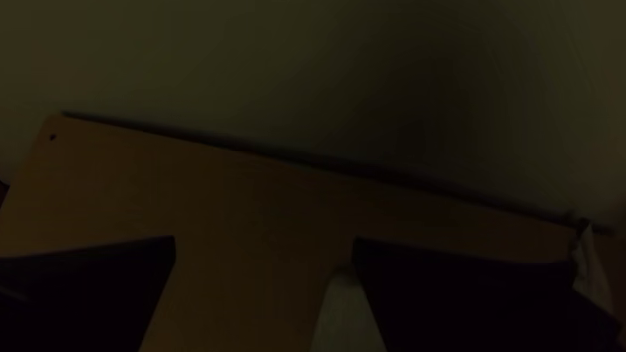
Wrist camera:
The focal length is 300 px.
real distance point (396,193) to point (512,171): 0.16m
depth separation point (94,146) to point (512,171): 0.08m
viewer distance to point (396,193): 0.28m
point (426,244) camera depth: 0.26m
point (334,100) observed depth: 0.23m
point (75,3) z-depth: 0.14m
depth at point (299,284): 0.22m
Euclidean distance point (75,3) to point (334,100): 0.22m
